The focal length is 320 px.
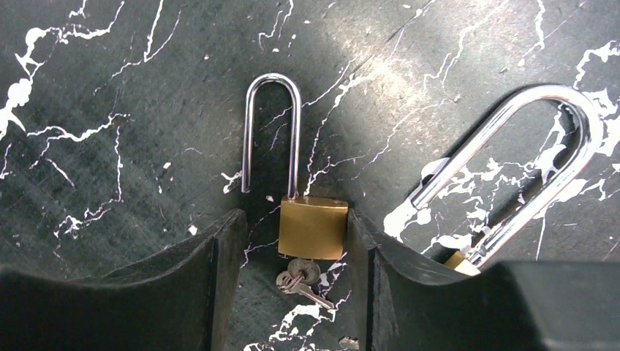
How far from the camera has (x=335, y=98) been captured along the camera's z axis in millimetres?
137

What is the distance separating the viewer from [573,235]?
0.152 m

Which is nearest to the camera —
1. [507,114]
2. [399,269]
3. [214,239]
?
[399,269]

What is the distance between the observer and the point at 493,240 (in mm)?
152

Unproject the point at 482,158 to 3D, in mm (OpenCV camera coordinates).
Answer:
(78, -9, 142)

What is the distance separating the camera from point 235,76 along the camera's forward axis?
13.5 centimetres

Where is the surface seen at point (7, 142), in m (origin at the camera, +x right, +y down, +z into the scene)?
(-0.142, -0.017, 0.147)

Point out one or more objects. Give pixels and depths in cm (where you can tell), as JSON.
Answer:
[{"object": "long shackle", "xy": [503, 112], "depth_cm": 13.3}, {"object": "ring", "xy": [305, 274]}, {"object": "brass padlock", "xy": [313, 227], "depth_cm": 14.1}]

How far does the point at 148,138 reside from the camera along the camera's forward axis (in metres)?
0.144

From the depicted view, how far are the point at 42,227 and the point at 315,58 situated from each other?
0.160m

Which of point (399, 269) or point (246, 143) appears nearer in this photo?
point (399, 269)

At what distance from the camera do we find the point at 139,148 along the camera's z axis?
0.479 feet

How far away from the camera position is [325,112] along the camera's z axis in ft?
0.454

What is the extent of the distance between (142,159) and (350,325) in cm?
13.6

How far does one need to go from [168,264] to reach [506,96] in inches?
5.64

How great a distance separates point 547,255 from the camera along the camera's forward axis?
0.156 meters

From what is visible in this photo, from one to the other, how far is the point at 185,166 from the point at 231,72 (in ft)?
0.159

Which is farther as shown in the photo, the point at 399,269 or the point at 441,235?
the point at 441,235
